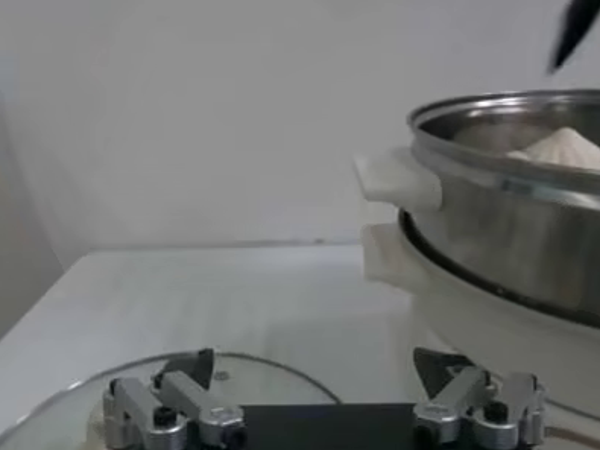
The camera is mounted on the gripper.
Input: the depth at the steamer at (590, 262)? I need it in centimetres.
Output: 22.8
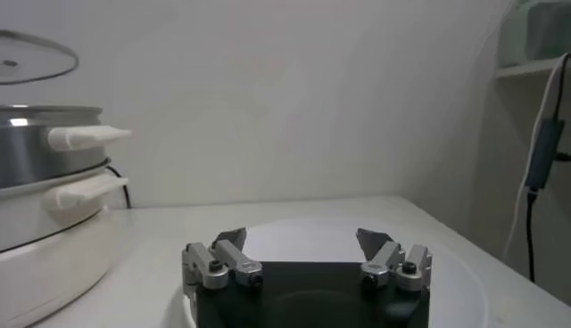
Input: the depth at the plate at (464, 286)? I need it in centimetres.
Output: 30.5
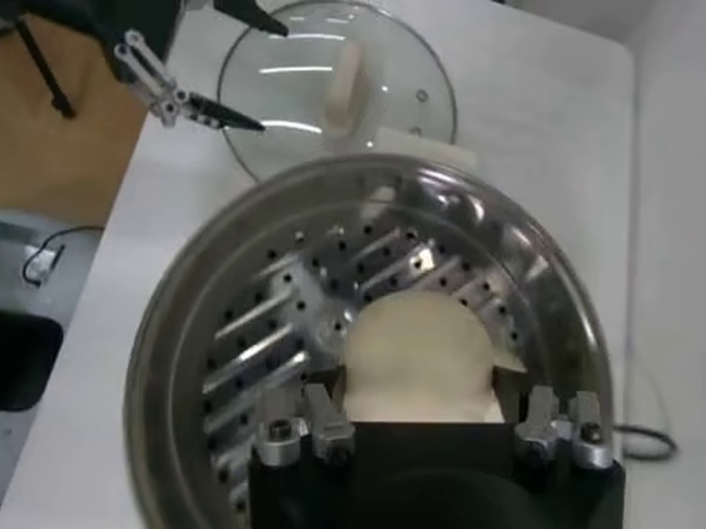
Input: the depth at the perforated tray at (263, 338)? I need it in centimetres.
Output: 34.8
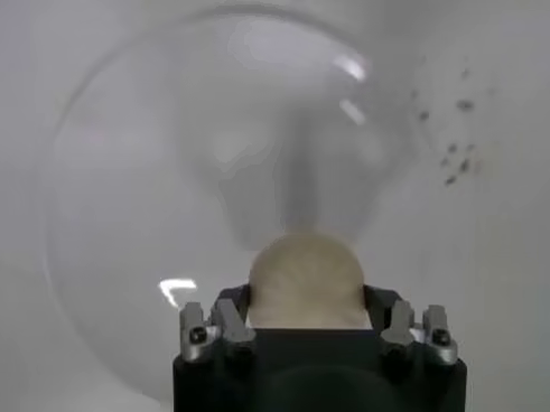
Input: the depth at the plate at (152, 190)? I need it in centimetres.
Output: 29.1
